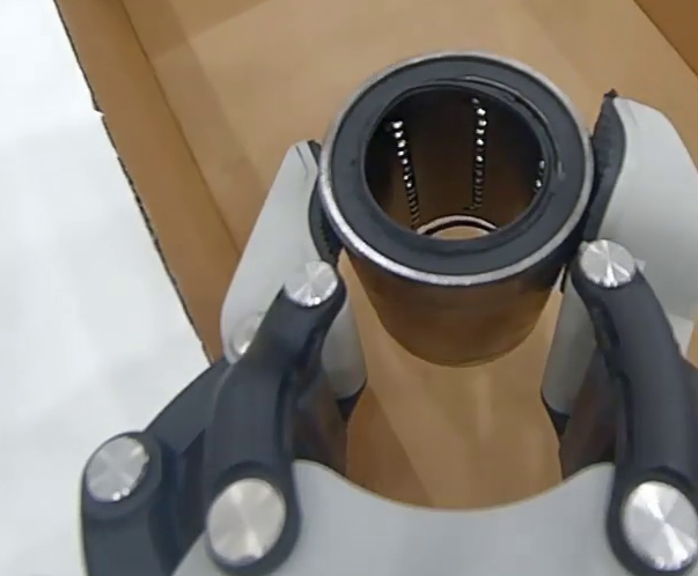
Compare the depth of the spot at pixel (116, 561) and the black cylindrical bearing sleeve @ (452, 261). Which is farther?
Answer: The black cylindrical bearing sleeve @ (452, 261), I'd say.
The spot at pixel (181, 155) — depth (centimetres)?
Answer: 22.3 centimetres.
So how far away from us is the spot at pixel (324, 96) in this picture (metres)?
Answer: Roughly 0.230 metres from the viewpoint.
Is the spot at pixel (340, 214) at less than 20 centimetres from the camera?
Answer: Yes.
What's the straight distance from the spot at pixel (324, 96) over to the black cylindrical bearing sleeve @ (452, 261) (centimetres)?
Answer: Estimated: 15.4 centimetres.
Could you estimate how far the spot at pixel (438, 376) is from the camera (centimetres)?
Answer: Around 20.9 centimetres.
